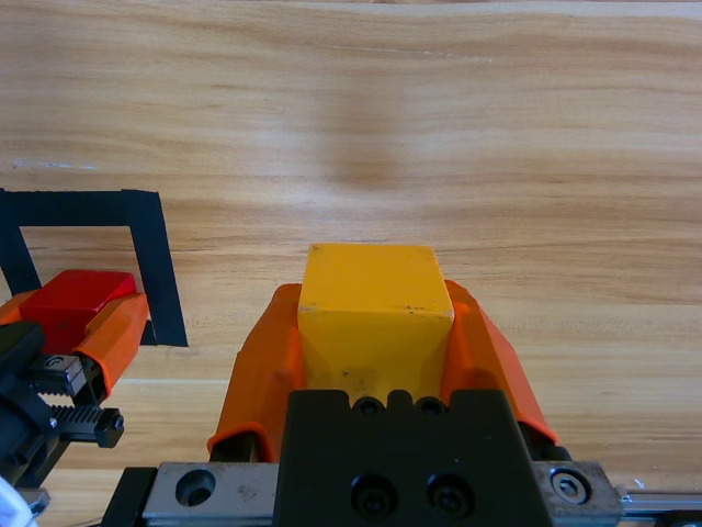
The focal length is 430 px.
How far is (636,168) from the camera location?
0.22m

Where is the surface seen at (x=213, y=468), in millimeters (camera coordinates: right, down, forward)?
(-25, 35, 77)

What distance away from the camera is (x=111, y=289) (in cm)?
22.8

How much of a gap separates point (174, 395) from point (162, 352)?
3.7 cm

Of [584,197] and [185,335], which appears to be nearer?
[584,197]

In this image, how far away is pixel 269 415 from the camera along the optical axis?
92 millimetres

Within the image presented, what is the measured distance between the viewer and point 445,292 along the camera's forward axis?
0.12 meters

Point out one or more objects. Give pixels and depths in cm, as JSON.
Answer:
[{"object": "red cube", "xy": [71, 302], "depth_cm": 21.6}, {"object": "yellow cube", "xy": [373, 298], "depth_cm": 11.8}]

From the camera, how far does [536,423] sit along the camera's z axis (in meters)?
0.09

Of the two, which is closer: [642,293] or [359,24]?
[359,24]

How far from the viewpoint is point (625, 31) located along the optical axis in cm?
19.3

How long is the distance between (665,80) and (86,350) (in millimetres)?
295

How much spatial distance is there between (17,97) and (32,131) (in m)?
0.02

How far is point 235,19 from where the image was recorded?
0.625 ft

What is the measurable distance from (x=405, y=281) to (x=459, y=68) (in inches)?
5.08

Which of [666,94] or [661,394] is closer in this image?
[666,94]

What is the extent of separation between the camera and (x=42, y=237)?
9.44 inches

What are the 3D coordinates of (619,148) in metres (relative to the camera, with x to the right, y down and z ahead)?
(0.137, -0.063, 0.218)
